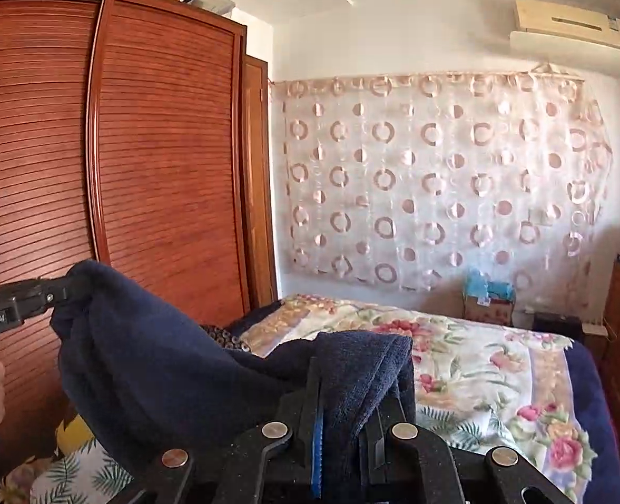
**In three-dimensional space, how far apart are point x=499, y=165 and point x=492, y=123?
Options: 0.2 ft | 0.4 ft | 0.1 ft | 0.9 ft**
0.9 ft

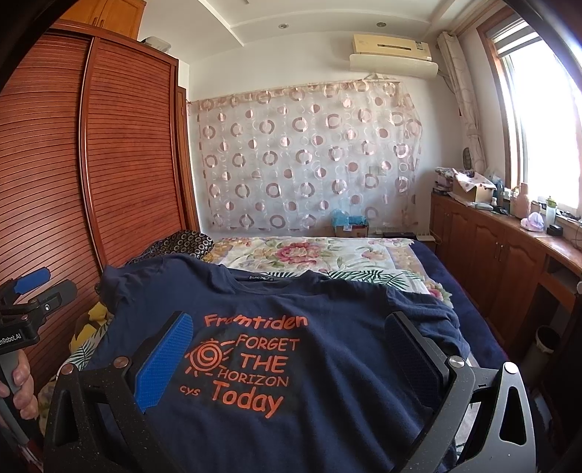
**In three-dimensional space, how far apart are point x=315, y=165 and point x=257, y=129?
Options: 4.0 ft | 1.2 ft | 2.2 ft | 0.7 ft**
2.2 ft

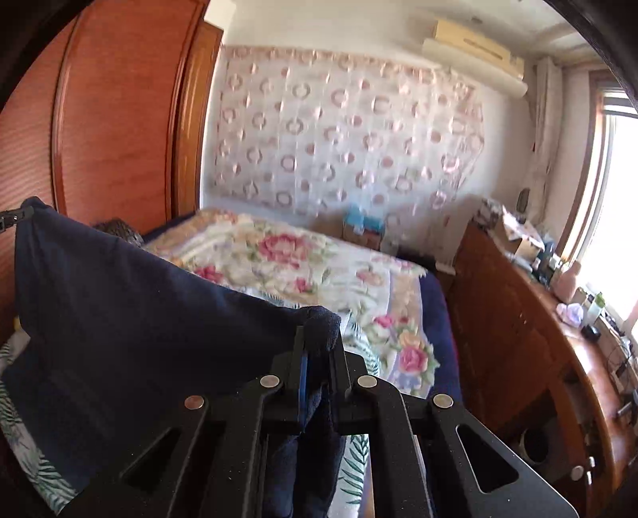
**In three-dimensional space, how far apart are point x=392, y=120 and point x=284, y=199?
Options: 30.8 ft | 7.4 ft | 3.6 ft | 15.1 ft**
3.6 ft

